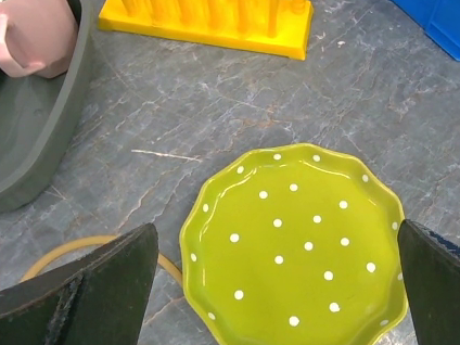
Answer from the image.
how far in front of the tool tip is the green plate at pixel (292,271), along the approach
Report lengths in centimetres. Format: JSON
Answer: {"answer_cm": 8.8}
